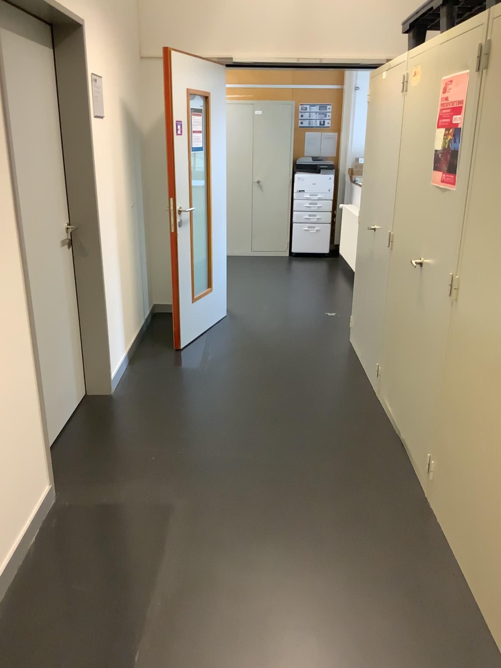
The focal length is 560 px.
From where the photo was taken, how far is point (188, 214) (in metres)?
3.98

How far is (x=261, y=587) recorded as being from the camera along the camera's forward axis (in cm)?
193

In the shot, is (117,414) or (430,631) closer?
(430,631)

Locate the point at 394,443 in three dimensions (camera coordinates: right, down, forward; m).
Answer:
(0.74, 0.60, 2.83)

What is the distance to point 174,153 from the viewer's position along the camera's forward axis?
3.77 metres

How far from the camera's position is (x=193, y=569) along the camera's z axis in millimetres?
2006

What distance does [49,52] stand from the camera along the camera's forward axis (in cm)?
269

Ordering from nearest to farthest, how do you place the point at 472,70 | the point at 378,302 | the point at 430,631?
the point at 430,631
the point at 472,70
the point at 378,302

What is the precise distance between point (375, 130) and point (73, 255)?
191cm

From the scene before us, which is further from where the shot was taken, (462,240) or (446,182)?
(446,182)

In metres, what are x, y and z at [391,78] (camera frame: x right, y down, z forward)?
(0.80, -1.40, 3.13)

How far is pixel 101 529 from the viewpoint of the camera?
220 cm

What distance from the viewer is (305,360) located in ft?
12.7

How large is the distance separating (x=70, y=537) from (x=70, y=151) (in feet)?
6.21

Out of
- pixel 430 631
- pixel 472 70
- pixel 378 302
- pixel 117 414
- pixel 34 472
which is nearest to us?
pixel 430 631

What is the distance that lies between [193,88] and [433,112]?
2007 mm

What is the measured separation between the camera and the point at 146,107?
4145mm

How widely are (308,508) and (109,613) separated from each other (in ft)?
2.93

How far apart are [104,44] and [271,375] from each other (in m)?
2.23

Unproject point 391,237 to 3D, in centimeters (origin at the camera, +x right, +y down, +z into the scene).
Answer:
(78, -49, 306)

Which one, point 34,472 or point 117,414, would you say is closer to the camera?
point 34,472

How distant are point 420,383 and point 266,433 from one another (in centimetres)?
85

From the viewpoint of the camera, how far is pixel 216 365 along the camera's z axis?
3.78m
